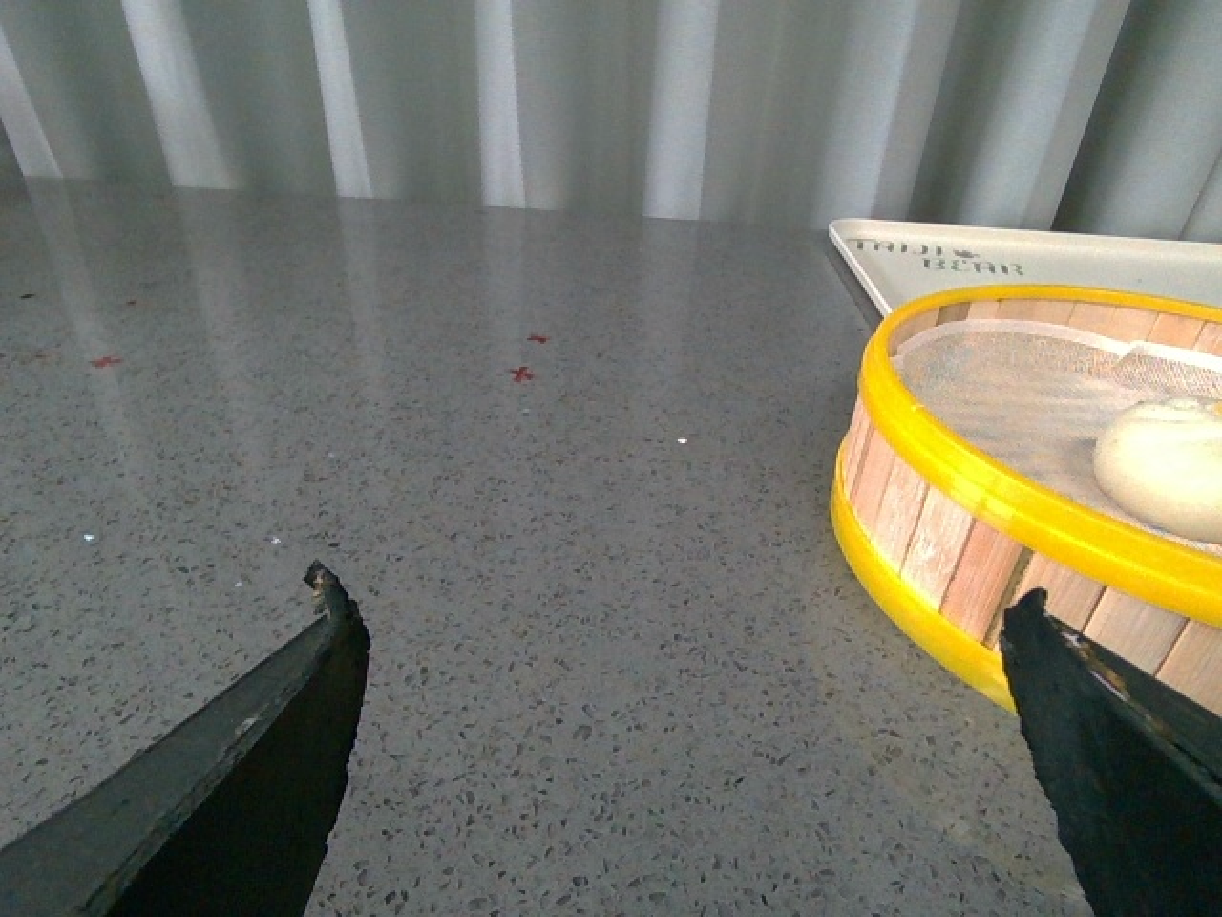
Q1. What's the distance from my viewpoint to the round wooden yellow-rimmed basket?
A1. 23.2 centimeters.

